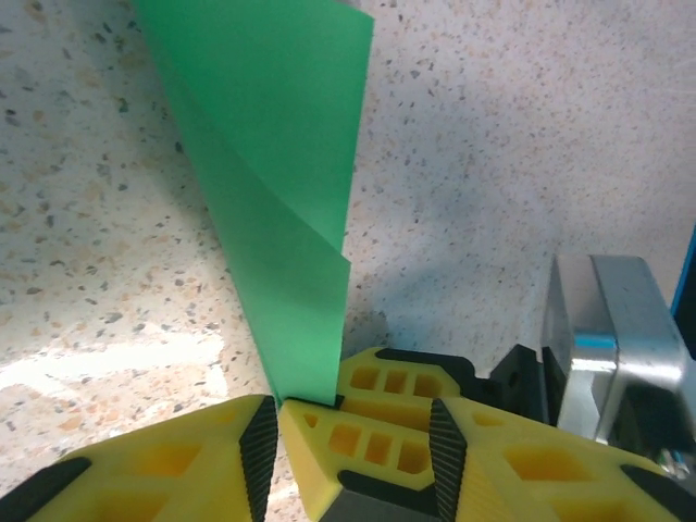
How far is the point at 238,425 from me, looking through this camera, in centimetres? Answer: 7.4 cm
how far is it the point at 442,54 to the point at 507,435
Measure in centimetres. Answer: 15.7 cm
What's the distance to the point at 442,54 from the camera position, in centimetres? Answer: 17.7 cm
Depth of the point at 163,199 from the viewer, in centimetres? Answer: 12.3 cm
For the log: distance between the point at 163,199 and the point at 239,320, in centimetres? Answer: 4.9 cm
